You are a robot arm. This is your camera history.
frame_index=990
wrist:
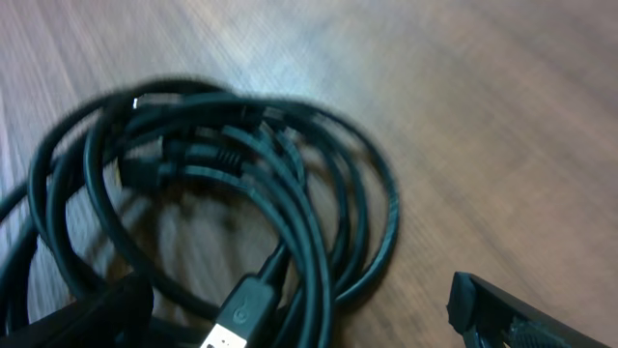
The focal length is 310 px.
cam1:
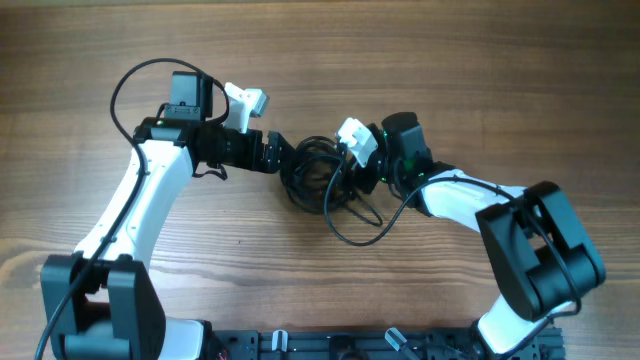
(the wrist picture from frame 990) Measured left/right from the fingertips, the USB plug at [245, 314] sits 0.7 inches to the left.
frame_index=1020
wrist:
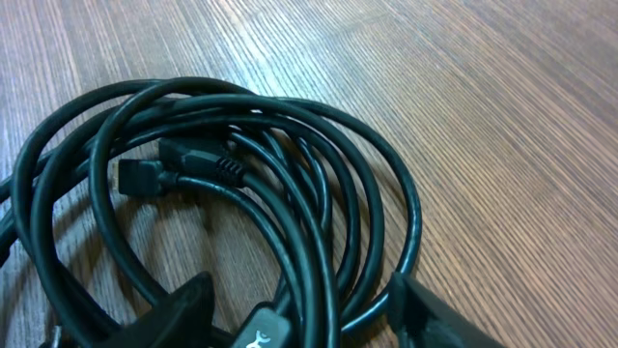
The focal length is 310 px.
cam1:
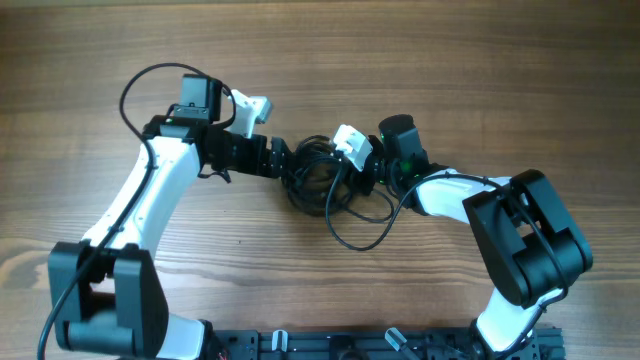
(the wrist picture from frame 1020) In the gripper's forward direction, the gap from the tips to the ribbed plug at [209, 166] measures 1.5 inches.
